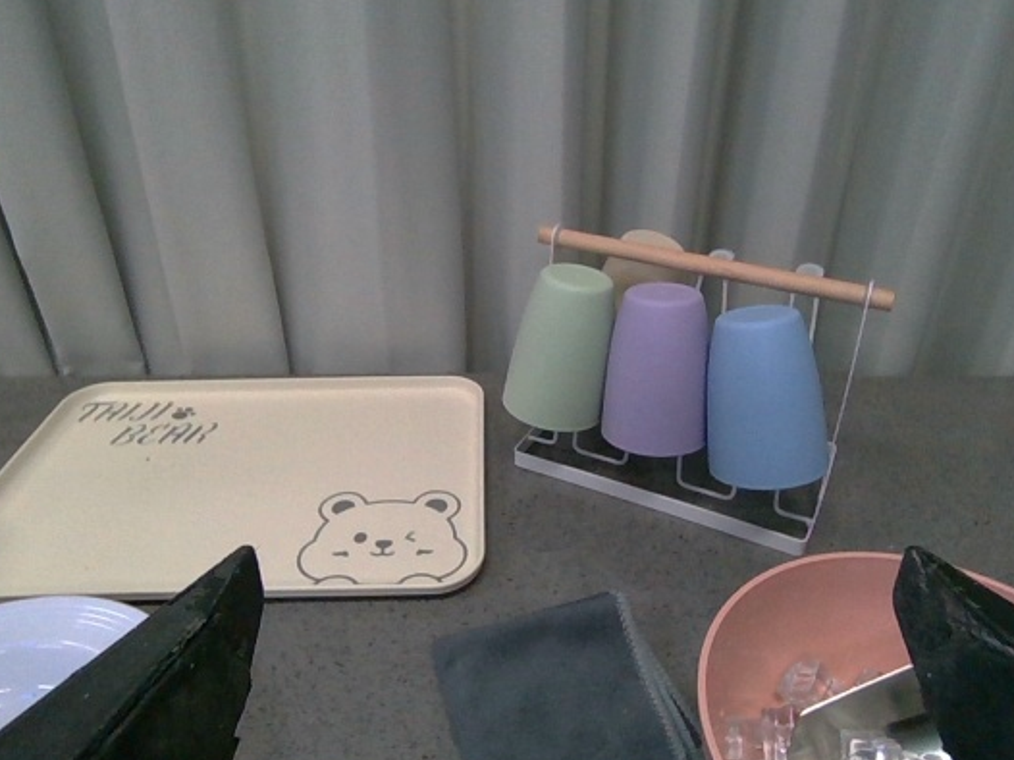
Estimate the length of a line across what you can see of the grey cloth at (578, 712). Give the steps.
Actual span ≈ 12.1 cm
Opposite edges: (457, 746), (671, 687)
Apparent span = √((671 − 457)² + (746 − 687)²) = 222 px
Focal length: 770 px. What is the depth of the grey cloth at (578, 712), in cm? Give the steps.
Depth = focal length × actual span / apparent span = 770 × 12.1 / 222 = 42.0 cm
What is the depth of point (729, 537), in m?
0.556
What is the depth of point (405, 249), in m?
0.697
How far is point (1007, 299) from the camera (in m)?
0.747
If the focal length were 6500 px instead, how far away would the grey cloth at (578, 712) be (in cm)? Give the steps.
Depth = focal length × actual span / apparent span = 6500 × 12.1 / 222 = 354.3 cm
